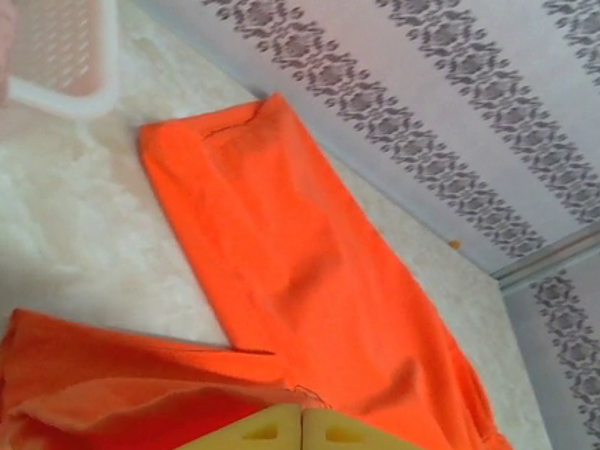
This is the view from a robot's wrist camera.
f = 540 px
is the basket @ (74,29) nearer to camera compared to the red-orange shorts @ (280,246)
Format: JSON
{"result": true}
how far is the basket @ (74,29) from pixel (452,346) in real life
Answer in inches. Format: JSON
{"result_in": 20.6}
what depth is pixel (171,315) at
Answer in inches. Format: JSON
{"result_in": 15.4}
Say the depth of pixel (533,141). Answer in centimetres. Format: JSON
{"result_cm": 78.8}
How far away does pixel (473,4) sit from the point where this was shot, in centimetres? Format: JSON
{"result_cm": 62.0}
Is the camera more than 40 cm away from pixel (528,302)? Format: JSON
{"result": true}
